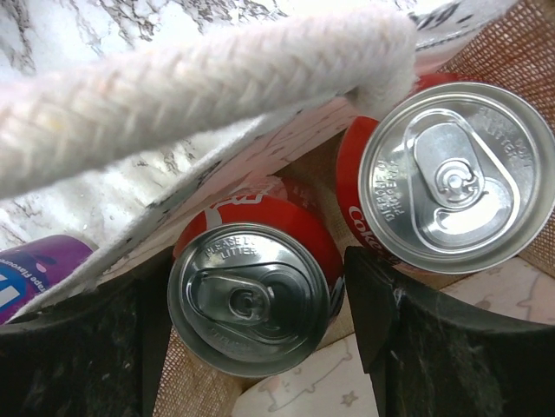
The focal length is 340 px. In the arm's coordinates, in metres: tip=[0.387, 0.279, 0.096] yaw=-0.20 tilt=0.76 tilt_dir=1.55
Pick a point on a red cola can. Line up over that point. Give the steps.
Red cola can: at (257, 287)
Spot straight below the gripper: (263, 252)
Offset right in the image ≈ 0.005 m
Offset up in the image ≈ 0.000 m
Image right, in the arm's axes = (cos(yaw), sin(yaw)) = (cos(-0.20), sin(-0.20)) = (0.980, -0.199)
Image up, in the arm's axes = (-sin(yaw), cos(yaw)) = (0.199, 0.980)
Move = offset right × image right + offset up × image up = 0.005 × (0.980, -0.199) + 0.000 × (0.199, 0.980) = (0.005, -0.001) m
Target = tip + move = (0.387, 0.279) + (0.005, -0.001) = (0.392, 0.278) m
Length of the move = √(0.005² + (-0.001)²) = 0.005 m
Lined up already (within 0.02 m)? 0.005 < 0.02, so yes
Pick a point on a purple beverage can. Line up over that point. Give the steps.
Purple beverage can: at (35, 265)
Spot straight below the gripper: (263, 252)
Offset right in the image ≈ -0.143 m
Offset up in the image ≈ -0.021 m
Image right, in the arm's axes = (cos(yaw), sin(yaw)) = (cos(-0.20), sin(-0.20)) = (0.980, -0.199)
Image up, in the arm's axes = (-sin(yaw), cos(yaw)) = (0.199, 0.980)
Move = offset right × image right + offset up × image up = -0.143 × (0.980, -0.199) + (-0.021) × (0.199, 0.980) = (-0.144, 0.008) m
Target = tip + move = (0.387, 0.279) + (-0.144, 0.008) = (0.243, 0.287) m
Length of the move = √((-0.144)² + 0.008²) = 0.144 m
Lined up already (within 0.02 m)? 0.144 ≥ 0.02, so no
